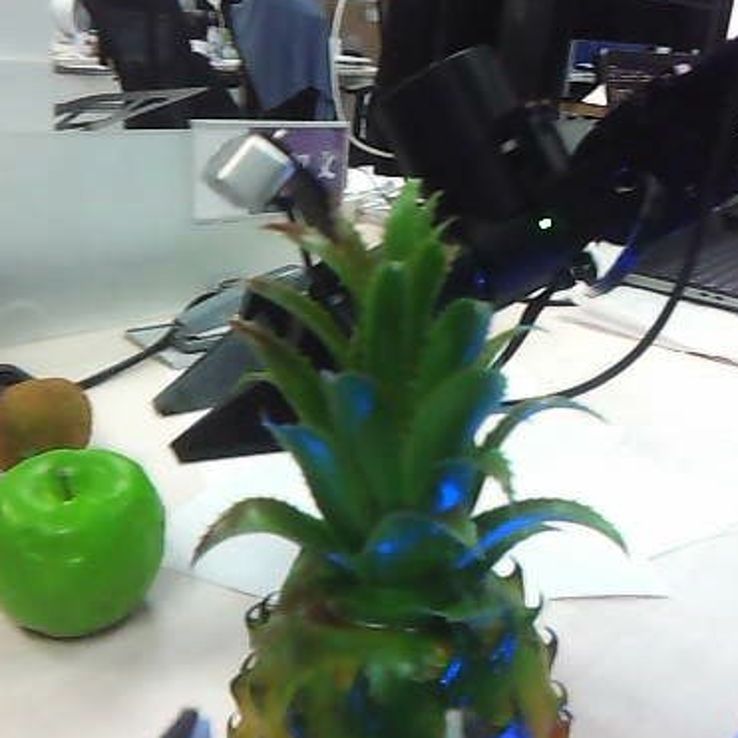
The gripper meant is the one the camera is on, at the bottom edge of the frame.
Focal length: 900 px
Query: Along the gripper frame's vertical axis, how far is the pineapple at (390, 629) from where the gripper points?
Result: Down by 9 centimetres.
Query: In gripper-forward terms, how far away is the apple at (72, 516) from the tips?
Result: 23 centimetres.
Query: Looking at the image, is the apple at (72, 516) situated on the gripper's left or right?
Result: Left.
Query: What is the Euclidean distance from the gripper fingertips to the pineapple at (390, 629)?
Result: 13 centimetres.
